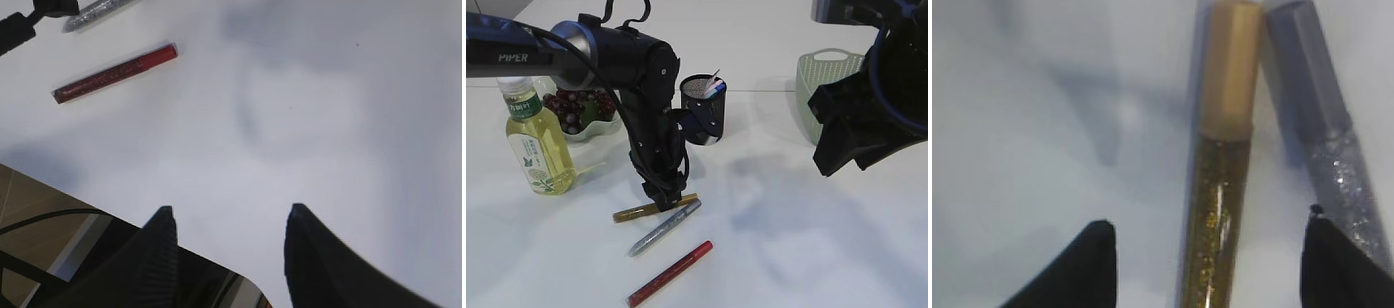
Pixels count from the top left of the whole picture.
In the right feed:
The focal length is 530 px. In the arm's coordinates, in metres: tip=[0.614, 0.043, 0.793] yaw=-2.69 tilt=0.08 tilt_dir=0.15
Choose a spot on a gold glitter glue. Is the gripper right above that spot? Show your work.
Gold glitter glue: pixel (1219, 200)
Where the gripper would land: (1212, 224)
Offset right in the image ≈ 0.001 m
Offset up in the image ≈ 0.007 m
Image right, in the arm's axes = (cos(yaw), sin(yaw)) = (cos(-2.69), sin(-2.69)) = (-0.900, -0.436)
Image up, in the arm's axes = (-sin(yaw), cos(yaw)) = (0.436, -0.900)
Move = offset right × image right + offset up × image up = 0.001 × (-0.900, -0.436) + 0.007 × (0.436, -0.900) = (0.002, -0.007) m
Target = tip + move = (0.614, 0.043) + (0.002, -0.007) = (0.616, 0.036) m
Length of the move = √(0.002² + (-0.007)²) = 0.007 m
Lined up (within 0.02 m)? 0.007 < 0.02, so yes
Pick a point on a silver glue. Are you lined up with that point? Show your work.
Silver glue: pixel (1317, 109)
Where the gripper would land: (1212, 224)
Offset right in the image ≈ 0.025 m
Offset up in the image ≈ 0.030 m
Image right, in the arm's axes = (cos(yaw), sin(yaw)) = (cos(-2.69), sin(-2.69)) = (-0.900, -0.436)
Image up, in the arm's axes = (-sin(yaw), cos(yaw)) = (0.436, -0.900)
Move = offset right × image right + offset up × image up = 0.025 × (-0.900, -0.436) + 0.030 × (0.436, -0.900) = (-0.009, -0.038) m
Target = tip + move = (0.614, 0.043) + (-0.009, -0.038) = (0.605, 0.005) m
Length of the move = √((-0.009)² + (-0.038)²) = 0.039 m
Lined up (within 0.02 m)? 0.039 ≥ 0.02, so no
